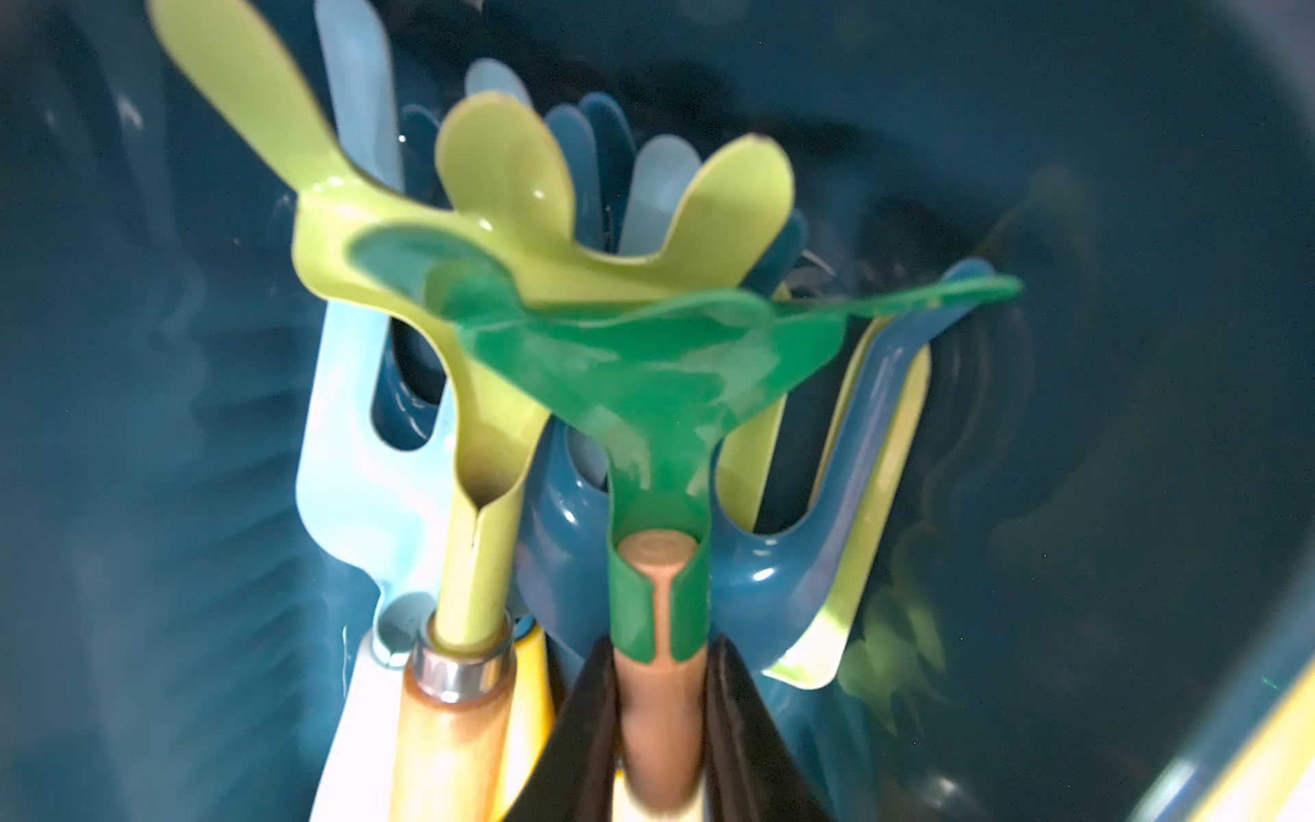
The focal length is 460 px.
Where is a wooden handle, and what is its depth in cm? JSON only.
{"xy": [659, 686], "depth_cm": 7.6}
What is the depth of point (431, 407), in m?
0.104
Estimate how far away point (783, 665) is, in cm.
11.5
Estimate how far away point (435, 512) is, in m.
0.105
